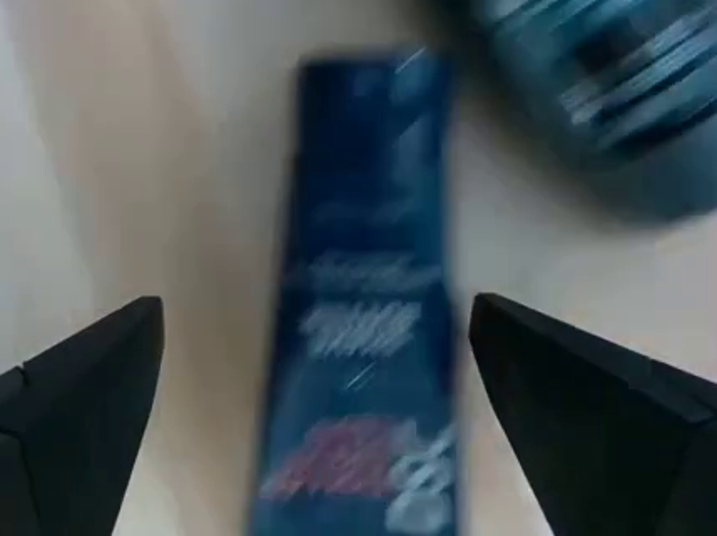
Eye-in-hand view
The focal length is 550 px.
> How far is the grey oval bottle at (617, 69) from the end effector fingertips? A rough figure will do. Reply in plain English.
From the fingertips, the distance to the grey oval bottle at (617, 69) comes to 0.07 meters.
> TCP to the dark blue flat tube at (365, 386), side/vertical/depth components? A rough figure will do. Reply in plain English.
The end effector reaches the dark blue flat tube at (365, 386) with its fingertips after moving 0.01 meters right, 0.01 meters down and 0.01 meters back.
